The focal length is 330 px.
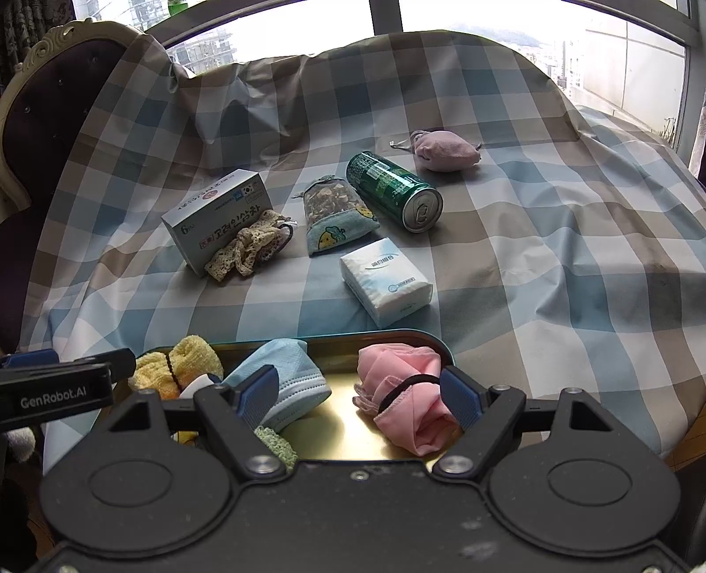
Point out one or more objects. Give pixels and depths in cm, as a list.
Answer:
- rolled yellow towel [190,357]: 24.2 cm
- gold tin tray [348,427]: 22.9 cm
- blue face mask [287,370]: 21.3 cm
- banded pink cloth [397,378]: 21.3 cm

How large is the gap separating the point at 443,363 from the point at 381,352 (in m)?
0.05

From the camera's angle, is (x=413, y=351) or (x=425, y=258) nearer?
(x=413, y=351)

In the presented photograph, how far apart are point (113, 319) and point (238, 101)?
0.47 meters

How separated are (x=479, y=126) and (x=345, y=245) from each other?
365mm

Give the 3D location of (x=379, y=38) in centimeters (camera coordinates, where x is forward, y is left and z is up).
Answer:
(51.8, -3.4, 50.3)

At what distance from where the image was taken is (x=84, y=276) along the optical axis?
0.43 metres

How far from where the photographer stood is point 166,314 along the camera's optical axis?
1.082 ft

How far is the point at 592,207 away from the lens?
1.115 feet

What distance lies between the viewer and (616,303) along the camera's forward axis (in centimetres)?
25.8

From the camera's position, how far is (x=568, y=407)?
73mm

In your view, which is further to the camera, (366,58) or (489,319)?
(366,58)

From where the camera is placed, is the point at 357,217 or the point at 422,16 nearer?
the point at 357,217

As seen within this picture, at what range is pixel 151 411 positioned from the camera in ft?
0.23

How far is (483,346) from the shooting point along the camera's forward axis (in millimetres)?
246

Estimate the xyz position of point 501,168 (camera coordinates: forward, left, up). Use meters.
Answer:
(0.437, -0.207, 0.181)

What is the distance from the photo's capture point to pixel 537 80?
48.7 centimetres

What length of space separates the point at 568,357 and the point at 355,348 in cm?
16.9
